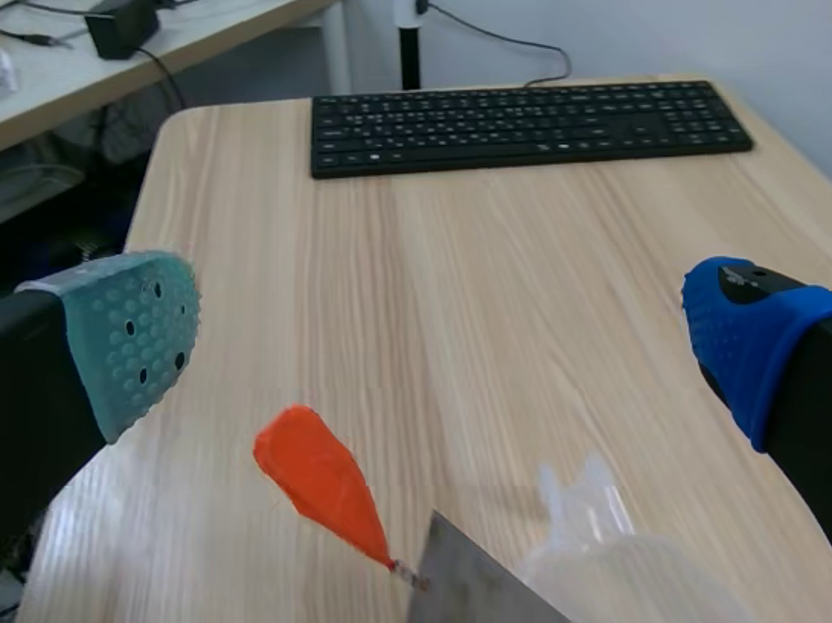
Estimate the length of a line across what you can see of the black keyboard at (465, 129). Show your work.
Real size ≈ 40.9 cm
Edges: (311, 138), (734, 115)
Apparent size = sqrt((734 - 311)^2 + (138 - 115)^2) = 424 px
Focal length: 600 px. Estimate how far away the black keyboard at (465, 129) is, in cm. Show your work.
Depth = focal length * real size / apparent size = 600 * 40.9 / 424 = 57.9 cm
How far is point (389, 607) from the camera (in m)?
0.270
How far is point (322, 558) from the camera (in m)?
0.285
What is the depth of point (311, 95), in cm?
94.5
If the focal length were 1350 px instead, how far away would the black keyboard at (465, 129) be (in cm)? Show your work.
Depth = focal length * real size / apparent size = 1350 * 40.9 / 424 = 130.2 cm
